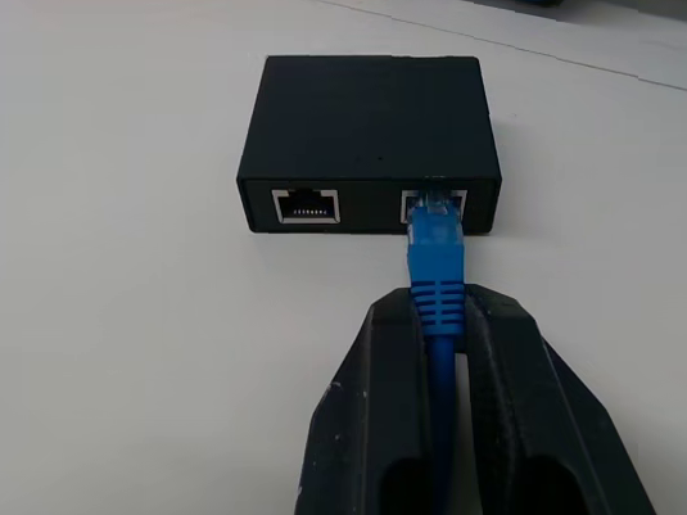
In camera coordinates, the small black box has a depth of 0.11 meters.
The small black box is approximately 0.05 meters in width.
